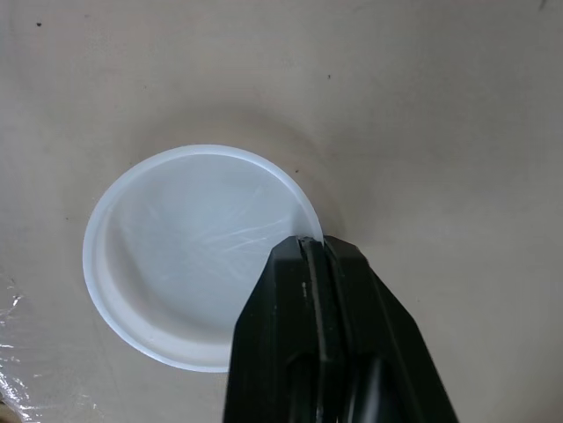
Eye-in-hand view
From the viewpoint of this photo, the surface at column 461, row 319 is 0.117m away.
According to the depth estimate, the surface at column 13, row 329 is 0.120m from the camera.
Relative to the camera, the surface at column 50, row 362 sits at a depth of 0.126m.
